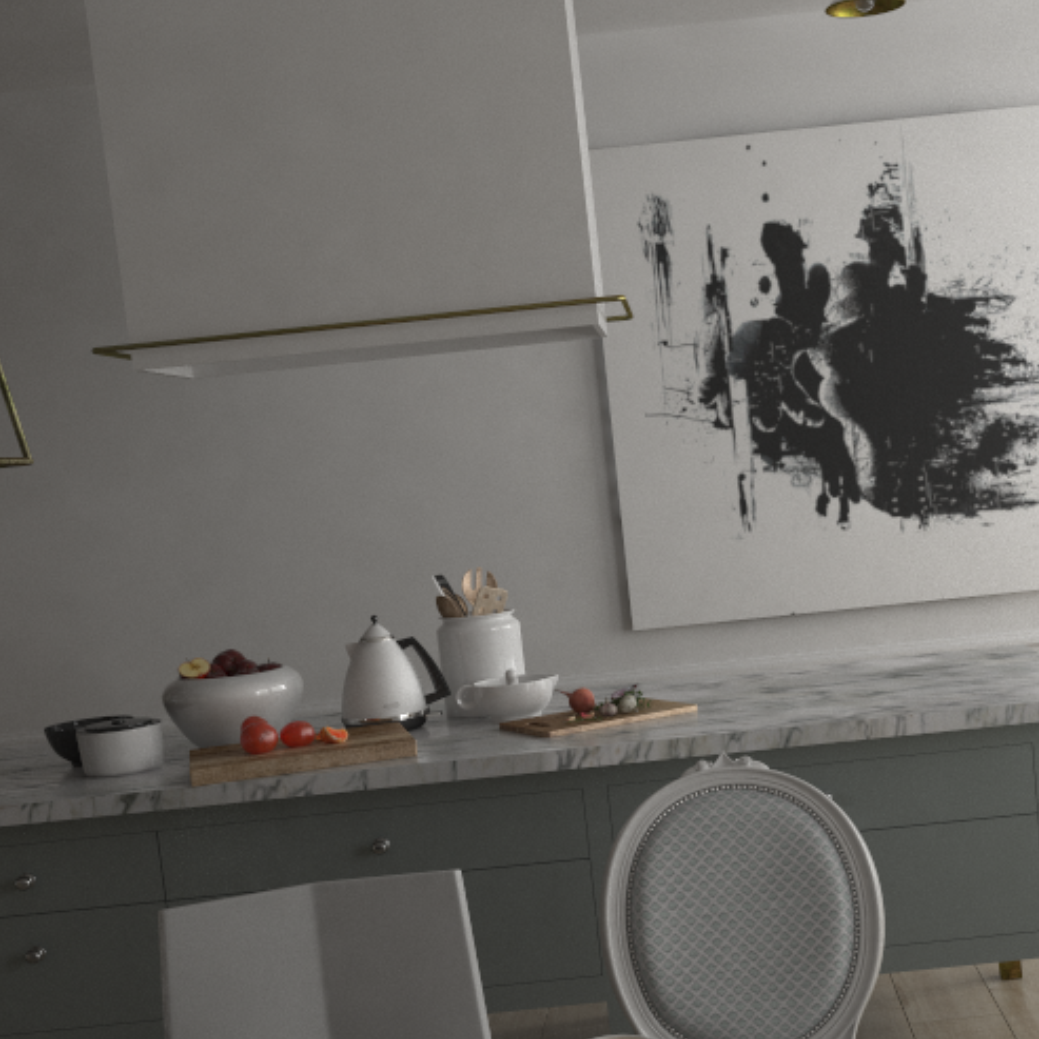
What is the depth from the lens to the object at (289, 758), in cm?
349.0
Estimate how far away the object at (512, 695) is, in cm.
376.6
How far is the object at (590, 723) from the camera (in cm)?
363.7
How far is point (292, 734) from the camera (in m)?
3.431
